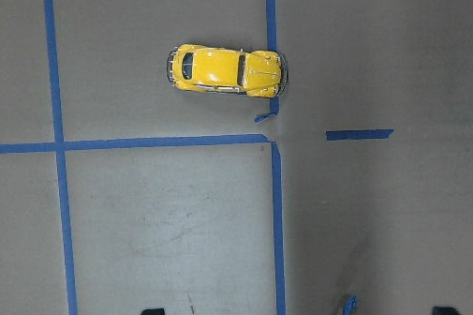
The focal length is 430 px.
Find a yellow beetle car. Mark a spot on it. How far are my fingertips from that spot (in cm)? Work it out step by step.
Where the fingertips would meet: pixel (301, 312), depth ≈ 16.0 cm
Yellow beetle car: pixel (197, 67), depth ≈ 43.6 cm
Forward = object depth − fingertip depth = 43.6 − 16.0 = 27.6 cm
Right of the fingertips ≈ -8.4 cm
Down from the fingertips ≈ -14.5 cm
Total distance = √(forward² + right² + down²) = √(27.6² + (-8.4)² + (-14.5)²) = 32.3 cm
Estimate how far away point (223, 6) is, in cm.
47.3
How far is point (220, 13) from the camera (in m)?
0.474
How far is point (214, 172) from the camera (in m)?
0.489
